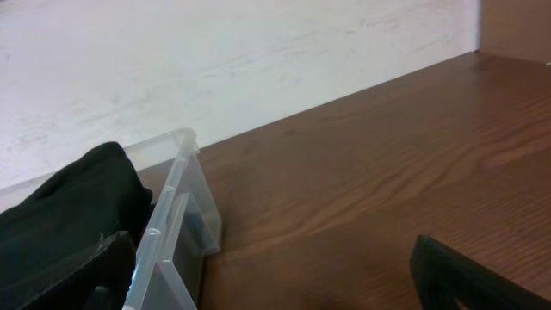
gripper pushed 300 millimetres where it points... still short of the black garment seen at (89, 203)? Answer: no
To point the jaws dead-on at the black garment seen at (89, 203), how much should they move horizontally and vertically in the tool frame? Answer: 0.176 metres left; 0.082 metres down
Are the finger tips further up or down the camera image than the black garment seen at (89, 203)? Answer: down
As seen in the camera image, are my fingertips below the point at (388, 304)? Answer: no
